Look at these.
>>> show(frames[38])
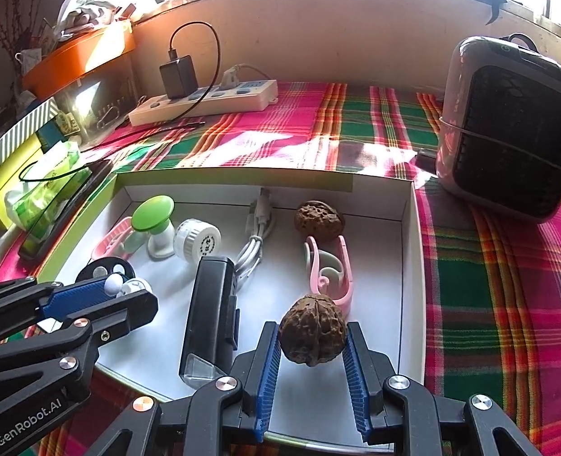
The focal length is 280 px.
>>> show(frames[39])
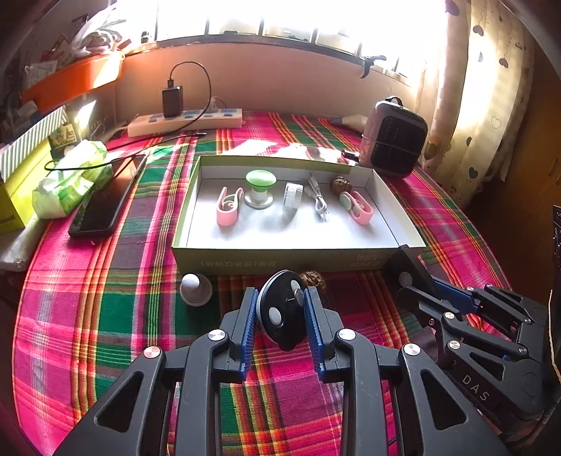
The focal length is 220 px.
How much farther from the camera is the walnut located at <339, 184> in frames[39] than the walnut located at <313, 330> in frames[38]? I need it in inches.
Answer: 6.4
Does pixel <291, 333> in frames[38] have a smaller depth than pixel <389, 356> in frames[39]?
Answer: No.
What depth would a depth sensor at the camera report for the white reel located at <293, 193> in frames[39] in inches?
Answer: 8.9
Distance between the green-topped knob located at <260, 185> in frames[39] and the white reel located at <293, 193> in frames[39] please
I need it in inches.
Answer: 1.4
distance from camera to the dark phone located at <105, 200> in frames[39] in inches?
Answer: 8.0
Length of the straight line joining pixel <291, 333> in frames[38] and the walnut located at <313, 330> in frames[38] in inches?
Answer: 0.4
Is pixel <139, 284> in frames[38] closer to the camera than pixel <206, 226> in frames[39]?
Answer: Yes.
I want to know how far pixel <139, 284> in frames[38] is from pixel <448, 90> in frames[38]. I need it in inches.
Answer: 9.2
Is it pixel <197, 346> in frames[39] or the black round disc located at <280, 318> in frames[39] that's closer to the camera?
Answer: pixel <197, 346> in frames[39]
